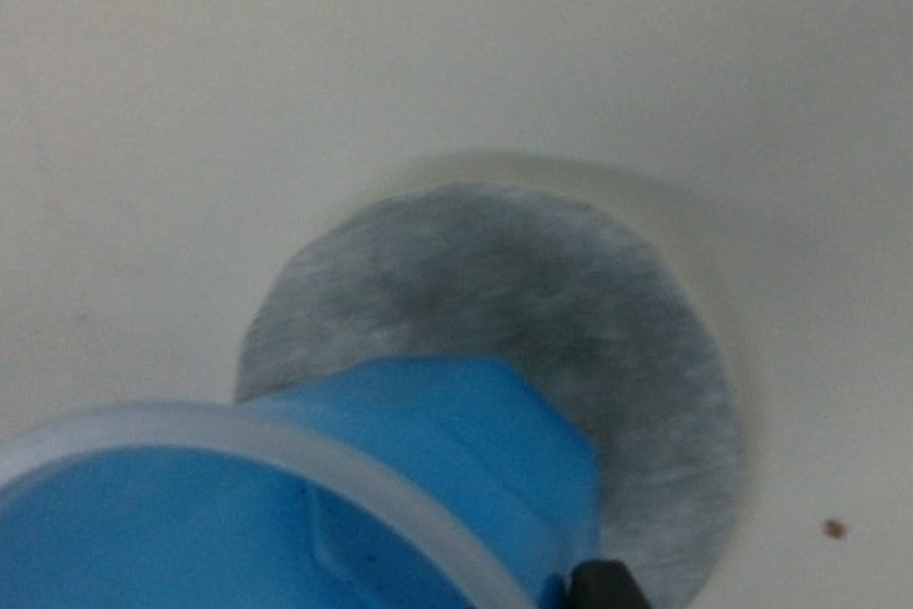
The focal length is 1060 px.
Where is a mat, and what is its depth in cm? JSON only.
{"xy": [531, 324], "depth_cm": 17.5}
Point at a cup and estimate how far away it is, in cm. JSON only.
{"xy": [192, 593], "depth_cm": 16.8}
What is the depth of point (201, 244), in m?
0.187
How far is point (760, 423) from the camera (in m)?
0.173
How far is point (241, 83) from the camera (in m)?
0.182
